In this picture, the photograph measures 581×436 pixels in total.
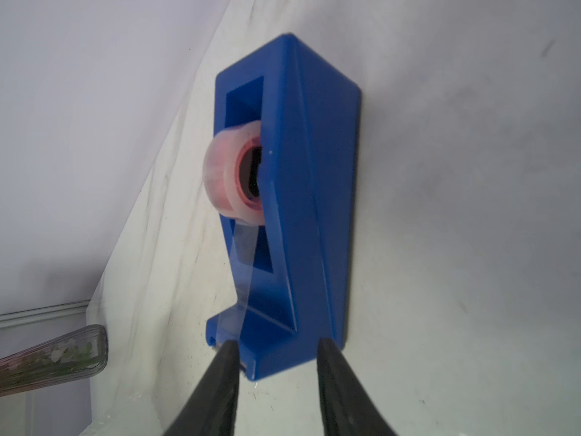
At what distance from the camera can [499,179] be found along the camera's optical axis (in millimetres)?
108

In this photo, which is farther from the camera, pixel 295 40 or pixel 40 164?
pixel 40 164

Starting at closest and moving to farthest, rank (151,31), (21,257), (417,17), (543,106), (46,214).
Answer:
(543,106)
(417,17)
(151,31)
(46,214)
(21,257)

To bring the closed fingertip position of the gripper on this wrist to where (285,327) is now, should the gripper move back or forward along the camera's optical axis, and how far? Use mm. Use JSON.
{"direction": "forward", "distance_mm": 30}

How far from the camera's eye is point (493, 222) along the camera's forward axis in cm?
11.0

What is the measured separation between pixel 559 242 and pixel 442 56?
89mm

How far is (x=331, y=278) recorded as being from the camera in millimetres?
134

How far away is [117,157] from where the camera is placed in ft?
1.266

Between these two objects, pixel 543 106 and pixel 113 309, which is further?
pixel 113 309

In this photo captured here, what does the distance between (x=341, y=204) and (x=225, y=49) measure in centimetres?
21.7

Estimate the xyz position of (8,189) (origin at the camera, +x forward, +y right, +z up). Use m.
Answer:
(0.350, -0.440, 0.041)

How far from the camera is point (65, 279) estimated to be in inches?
24.45

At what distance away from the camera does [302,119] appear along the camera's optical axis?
111 millimetres

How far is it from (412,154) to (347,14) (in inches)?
3.80

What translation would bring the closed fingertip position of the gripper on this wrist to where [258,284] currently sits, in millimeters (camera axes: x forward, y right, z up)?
(37, -12, 16)

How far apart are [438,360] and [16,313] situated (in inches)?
40.64

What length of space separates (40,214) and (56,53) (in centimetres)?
30.5

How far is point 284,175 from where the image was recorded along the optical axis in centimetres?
10.8

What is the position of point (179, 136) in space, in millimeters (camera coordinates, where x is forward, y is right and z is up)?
(319, -151, 103)

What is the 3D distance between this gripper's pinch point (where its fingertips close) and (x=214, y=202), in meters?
0.066

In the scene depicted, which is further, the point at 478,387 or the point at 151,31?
the point at 151,31

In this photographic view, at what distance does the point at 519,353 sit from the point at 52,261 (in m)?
0.784

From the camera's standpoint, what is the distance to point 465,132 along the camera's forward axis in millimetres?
116

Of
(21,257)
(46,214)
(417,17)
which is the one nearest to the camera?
(417,17)

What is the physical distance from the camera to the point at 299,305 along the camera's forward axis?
0.402 ft

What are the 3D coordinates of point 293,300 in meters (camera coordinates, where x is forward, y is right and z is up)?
(0.120, 0.001, -0.037)

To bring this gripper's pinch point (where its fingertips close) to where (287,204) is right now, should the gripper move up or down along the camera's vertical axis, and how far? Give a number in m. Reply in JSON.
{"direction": "up", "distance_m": 0.055}
